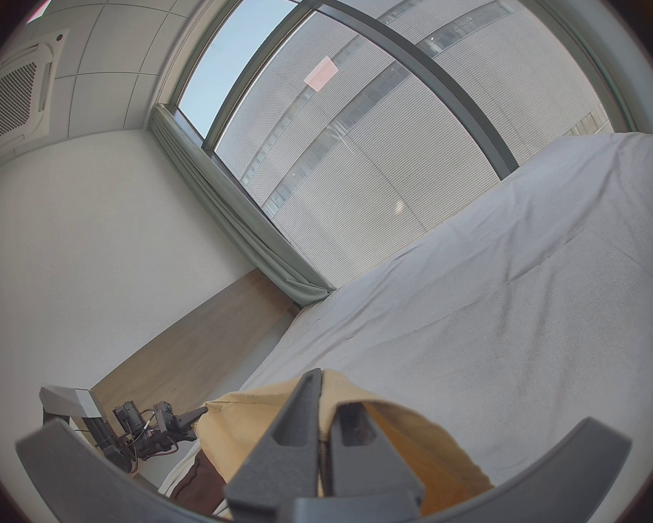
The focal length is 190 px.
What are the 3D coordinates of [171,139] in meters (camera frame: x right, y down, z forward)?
(-1.328, -1.081, 1.217)

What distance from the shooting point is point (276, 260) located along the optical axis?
1301mm

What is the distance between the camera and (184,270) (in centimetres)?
103.3

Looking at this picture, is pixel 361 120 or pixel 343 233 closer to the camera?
pixel 361 120

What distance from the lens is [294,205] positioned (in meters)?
1.29

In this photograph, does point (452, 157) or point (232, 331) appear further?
point (232, 331)

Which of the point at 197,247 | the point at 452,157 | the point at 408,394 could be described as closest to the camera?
the point at 408,394

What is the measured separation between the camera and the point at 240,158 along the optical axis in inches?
51.96

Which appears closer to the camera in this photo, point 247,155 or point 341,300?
point 341,300

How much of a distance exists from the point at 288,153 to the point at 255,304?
1036 millimetres

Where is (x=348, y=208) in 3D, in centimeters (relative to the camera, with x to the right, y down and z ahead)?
(13.8, -32.3, 115.9)

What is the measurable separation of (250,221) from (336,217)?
58.4 cm

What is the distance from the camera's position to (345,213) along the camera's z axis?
1.18 m

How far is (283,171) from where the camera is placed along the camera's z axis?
1.24 metres

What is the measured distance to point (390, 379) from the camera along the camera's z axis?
327 mm

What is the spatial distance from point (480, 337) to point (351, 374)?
11.68 inches

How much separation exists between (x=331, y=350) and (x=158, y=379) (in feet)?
2.74

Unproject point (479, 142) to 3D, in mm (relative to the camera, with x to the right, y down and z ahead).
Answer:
(782, -617, 741)

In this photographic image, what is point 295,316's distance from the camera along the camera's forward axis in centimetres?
140.4

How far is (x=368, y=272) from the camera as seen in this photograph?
1099 millimetres

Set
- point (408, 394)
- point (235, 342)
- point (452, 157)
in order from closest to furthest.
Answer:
point (408, 394)
point (452, 157)
point (235, 342)

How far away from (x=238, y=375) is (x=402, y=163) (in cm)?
146.6

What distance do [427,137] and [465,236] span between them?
24.57 inches
